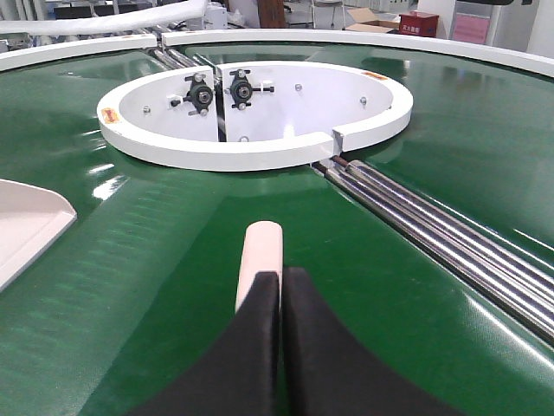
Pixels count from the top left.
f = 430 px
[request] Could you tell me how far apart the surface at (x=357, y=296) and the surface at (x=251, y=335) really are?
1. 682 mm
2. 368 mm
[reply] 2. 368 mm
[request] Could you tell me how far apart the surface at (x=177, y=91) and the surface at (x=80, y=53) really are?
1. 1056 mm
2. 2080 mm
3. 272 mm
4. 536 mm
[reply] 4. 536 mm
[request] Could you tell me how far apart the surface at (x=182, y=145) and the surface at (x=277, y=182) really are?
1. 290 mm
2. 162 mm
[reply] 2. 162 mm
[request] What's the depth of the surface at (x=182, y=145) in this frame?
1. 1004 mm
2. 445 mm
3. 668 mm
[reply] 3. 668 mm
[request] Given 54 mm, is the surface at (x=251, y=335) nearer the camera than that?
1. No
2. Yes
[reply] 1. No
[request] What depth would a depth sensor at the camera report for the surface at (x=177, y=91)?
1. 1054 mm
2. 1988 mm
[reply] 1. 1054 mm
[request] Checking: how far is the surface at (x=80, y=53) from my camera right now?
1. 1374 mm
2. 630 mm
[reply] 1. 1374 mm
